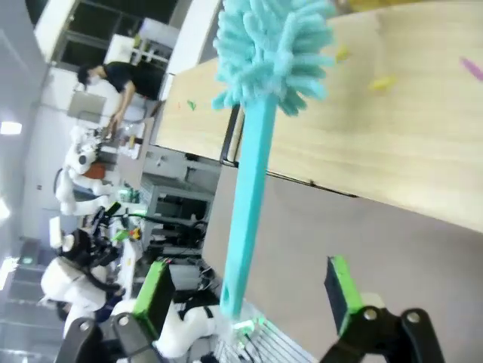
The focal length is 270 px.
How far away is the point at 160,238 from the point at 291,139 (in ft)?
8.022

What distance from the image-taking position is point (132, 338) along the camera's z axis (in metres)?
0.079

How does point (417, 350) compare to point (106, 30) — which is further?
point (106, 30)

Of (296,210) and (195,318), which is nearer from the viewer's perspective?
(296,210)

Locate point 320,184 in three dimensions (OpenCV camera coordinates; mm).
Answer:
(79, -2, 265)

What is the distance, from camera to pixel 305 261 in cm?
67.6

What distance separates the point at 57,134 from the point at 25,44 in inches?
99.16

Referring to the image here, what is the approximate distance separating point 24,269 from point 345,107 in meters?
5.753

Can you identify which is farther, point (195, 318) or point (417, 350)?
point (195, 318)

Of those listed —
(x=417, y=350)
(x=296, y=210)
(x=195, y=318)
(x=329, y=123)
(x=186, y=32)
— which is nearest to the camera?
(x=417, y=350)

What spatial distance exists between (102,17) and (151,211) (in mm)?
4679

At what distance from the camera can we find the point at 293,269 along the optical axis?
0.705m

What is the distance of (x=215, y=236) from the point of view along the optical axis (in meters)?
1.034

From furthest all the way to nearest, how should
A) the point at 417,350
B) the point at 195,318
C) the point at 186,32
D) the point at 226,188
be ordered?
the point at 186,32, the point at 226,188, the point at 195,318, the point at 417,350

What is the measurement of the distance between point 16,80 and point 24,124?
52.29 inches

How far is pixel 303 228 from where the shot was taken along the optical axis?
2.298 feet

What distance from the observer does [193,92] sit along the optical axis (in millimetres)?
560

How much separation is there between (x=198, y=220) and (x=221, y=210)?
146.9 centimetres

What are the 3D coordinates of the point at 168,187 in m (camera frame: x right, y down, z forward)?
(-0.631, 0.002, 2.283)

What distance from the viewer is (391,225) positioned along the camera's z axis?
503mm

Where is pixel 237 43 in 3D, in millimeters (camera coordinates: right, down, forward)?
(-2, -94, 162)

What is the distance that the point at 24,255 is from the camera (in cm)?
415.0

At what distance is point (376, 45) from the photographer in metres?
0.224
